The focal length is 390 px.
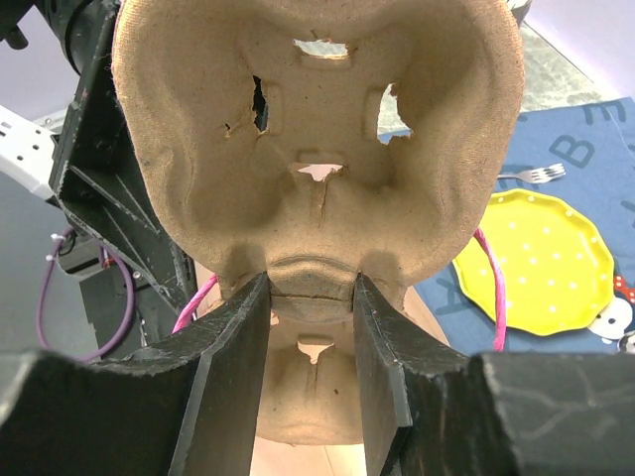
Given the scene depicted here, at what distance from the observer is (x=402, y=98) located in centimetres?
12.9

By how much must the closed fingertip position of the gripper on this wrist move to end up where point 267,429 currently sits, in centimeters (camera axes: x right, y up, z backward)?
(-2.4, -7.9, -4.6)

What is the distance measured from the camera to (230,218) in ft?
0.460

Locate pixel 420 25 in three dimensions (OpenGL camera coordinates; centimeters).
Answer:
(2.5, 5.5, -10.1)

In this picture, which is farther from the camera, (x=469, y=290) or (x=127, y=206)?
(x=469, y=290)

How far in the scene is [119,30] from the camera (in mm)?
92

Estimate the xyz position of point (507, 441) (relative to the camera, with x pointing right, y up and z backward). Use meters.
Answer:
(0.014, -0.016, -0.030)

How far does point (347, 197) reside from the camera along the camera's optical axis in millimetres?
149

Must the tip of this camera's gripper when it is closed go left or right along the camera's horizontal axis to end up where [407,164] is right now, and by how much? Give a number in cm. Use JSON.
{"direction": "right", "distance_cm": 3.3}

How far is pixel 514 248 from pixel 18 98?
0.795 metres

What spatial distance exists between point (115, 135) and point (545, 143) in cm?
59.5

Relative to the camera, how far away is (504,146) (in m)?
0.105

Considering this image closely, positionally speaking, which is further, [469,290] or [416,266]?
[469,290]

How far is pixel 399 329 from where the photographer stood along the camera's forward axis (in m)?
0.091

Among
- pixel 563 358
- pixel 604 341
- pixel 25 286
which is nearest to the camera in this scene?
pixel 563 358

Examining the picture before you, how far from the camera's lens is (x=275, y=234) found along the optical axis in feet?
0.472

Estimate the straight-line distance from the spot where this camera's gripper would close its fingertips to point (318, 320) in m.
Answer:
0.015

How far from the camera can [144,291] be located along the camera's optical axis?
1.702 ft

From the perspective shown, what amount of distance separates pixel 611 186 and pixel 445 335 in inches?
12.88

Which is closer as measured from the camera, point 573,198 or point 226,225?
point 226,225

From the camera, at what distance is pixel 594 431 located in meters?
0.029

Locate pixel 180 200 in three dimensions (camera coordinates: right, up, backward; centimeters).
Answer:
(-4.6, 1.1, -12.3)

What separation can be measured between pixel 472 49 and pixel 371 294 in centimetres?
7.1

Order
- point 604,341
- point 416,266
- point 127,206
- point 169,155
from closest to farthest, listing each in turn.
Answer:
point 169,155 < point 416,266 < point 127,206 < point 604,341

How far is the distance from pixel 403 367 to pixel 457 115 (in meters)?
0.073

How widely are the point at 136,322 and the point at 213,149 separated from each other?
17.71 inches

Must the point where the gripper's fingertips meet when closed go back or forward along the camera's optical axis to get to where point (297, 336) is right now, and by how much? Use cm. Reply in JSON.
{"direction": "forward", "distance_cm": 2.5}
